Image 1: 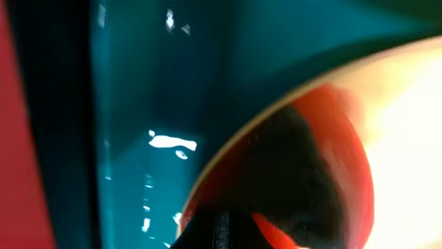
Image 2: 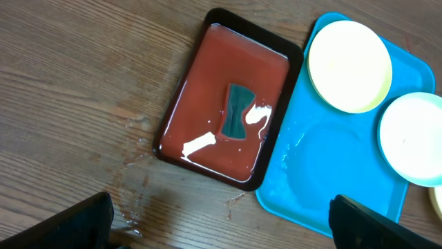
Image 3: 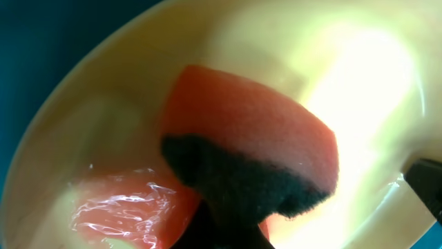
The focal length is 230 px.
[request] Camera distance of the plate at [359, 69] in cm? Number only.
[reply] 8.5
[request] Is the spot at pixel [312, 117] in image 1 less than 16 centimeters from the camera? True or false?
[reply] true
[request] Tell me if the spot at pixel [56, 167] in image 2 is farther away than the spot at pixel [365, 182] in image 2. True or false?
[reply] false
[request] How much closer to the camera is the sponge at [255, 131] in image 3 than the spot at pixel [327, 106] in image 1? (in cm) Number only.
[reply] 2.5
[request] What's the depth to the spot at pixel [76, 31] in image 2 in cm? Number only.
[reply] 36.4
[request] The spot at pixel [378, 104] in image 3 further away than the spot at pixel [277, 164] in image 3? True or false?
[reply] true
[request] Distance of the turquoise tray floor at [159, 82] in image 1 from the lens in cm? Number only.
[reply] 8.4
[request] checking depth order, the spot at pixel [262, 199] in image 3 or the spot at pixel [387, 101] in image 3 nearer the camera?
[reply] spot at pixel [262, 199] in image 3
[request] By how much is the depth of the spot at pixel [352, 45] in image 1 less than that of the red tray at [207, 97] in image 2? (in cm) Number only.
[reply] 30.8
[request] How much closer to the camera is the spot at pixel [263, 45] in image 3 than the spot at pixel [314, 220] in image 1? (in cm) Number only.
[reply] 2.9
